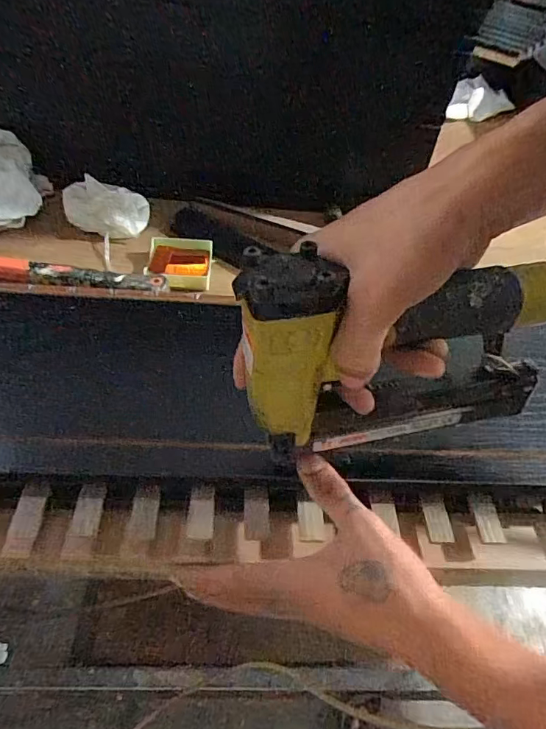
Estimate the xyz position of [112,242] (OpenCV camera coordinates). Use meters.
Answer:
(-0.182, -0.138, 0.537)

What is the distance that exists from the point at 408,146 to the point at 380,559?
49.1 cm

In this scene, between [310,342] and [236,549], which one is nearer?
[310,342]

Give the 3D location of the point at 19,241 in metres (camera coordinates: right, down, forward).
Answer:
(-0.275, -0.133, 0.514)

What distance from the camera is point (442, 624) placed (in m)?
0.245

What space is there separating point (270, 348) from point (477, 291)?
11.0cm

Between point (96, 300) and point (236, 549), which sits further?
point (96, 300)

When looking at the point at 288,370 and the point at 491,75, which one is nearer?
the point at 288,370

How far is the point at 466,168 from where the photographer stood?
0.692 feet

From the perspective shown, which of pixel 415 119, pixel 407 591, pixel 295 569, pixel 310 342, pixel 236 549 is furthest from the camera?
pixel 415 119

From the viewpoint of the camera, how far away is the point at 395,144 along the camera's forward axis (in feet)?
1.843

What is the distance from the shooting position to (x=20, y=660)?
3.196 ft

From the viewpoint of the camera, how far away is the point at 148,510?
1.033 ft

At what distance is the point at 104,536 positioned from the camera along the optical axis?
30.1 centimetres

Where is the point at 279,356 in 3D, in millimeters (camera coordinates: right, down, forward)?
(3, -4, 227)

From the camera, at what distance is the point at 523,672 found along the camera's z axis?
228mm

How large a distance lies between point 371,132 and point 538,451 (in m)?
0.385

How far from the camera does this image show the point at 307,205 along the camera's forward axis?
0.622 m

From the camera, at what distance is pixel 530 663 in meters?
0.232

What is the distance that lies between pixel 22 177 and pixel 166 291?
0.249m

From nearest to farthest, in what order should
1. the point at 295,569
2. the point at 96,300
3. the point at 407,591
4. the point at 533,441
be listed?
the point at 407,591, the point at 295,569, the point at 533,441, the point at 96,300

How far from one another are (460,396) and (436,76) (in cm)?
36.6

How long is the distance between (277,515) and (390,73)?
428 mm
